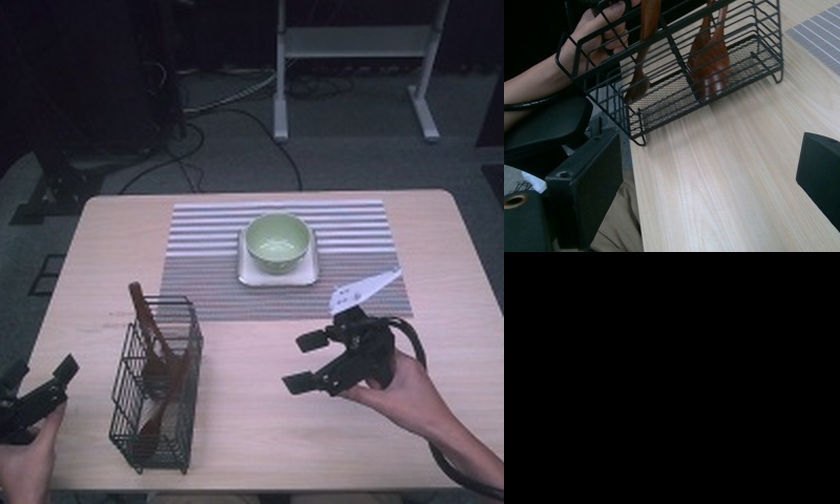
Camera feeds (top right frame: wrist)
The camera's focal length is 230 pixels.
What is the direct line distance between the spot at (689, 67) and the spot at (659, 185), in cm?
around 14.3 centimeters
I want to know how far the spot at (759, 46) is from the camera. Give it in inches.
around 12.8 inches
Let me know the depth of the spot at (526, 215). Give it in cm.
around 5.6 centimeters
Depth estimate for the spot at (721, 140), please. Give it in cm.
around 26.4 centimeters
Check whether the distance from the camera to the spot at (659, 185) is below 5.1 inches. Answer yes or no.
no
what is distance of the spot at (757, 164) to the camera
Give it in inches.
around 9.0 inches
